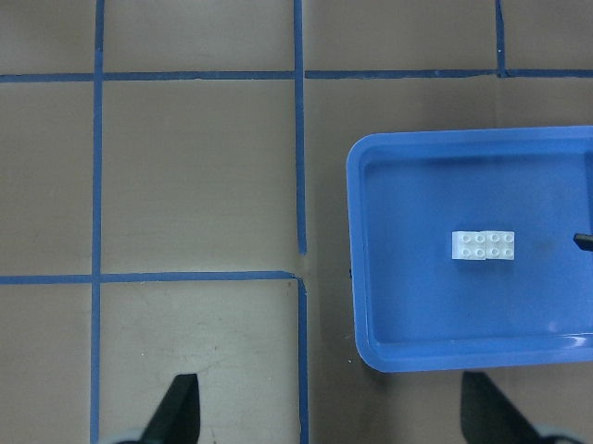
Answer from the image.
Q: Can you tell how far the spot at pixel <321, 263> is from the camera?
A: The spot at pixel <321, 263> sits about 50.6 centimeters away.
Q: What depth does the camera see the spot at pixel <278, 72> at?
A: It's roughly 51.8 centimeters from the lens.
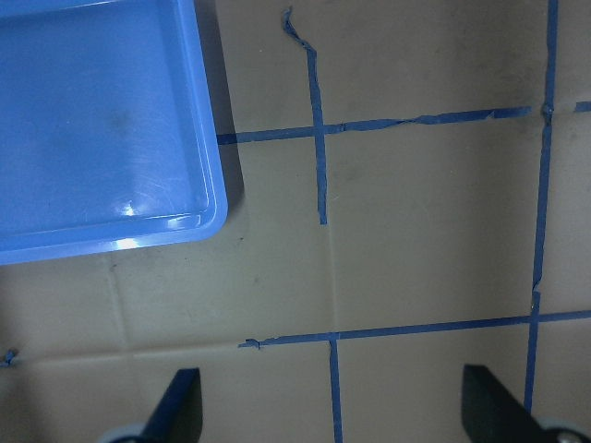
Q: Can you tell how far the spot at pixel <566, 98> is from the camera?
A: The spot at pixel <566, 98> sits about 43.7 centimeters away.
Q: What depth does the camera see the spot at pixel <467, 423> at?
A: It's roughly 14.1 centimeters from the lens.
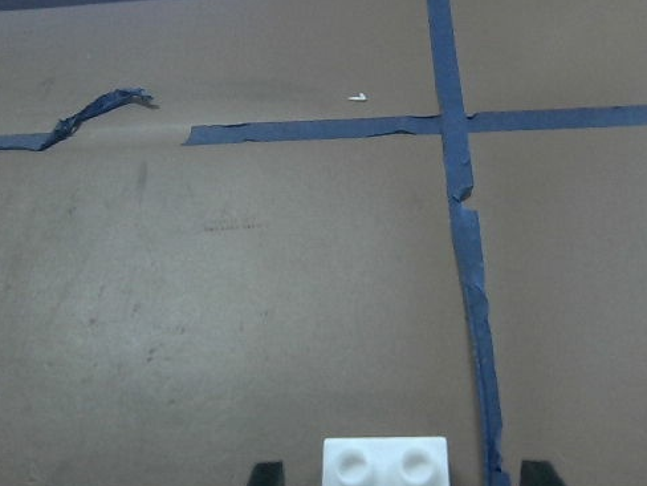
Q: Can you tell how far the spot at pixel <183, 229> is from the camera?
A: The spot at pixel <183, 229> sits about 22.6 centimeters away.
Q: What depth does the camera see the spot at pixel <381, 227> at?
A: It's roughly 21.6 centimeters from the lens.
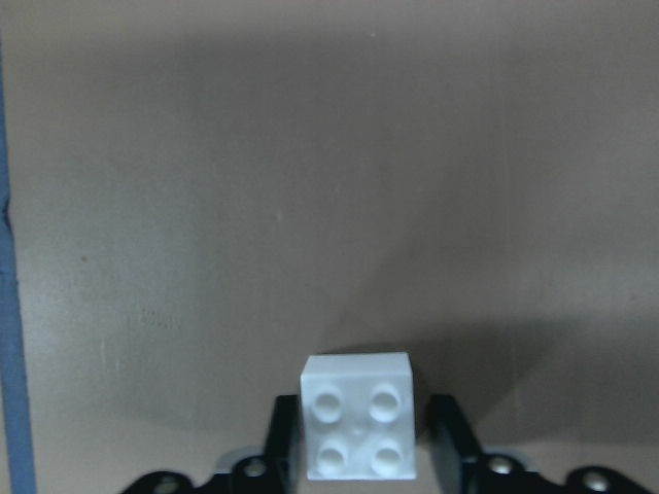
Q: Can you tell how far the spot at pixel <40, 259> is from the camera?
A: The spot at pixel <40, 259> sits about 16.4 centimeters away.
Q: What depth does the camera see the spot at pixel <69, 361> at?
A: It's roughly 16.6 centimeters from the lens.
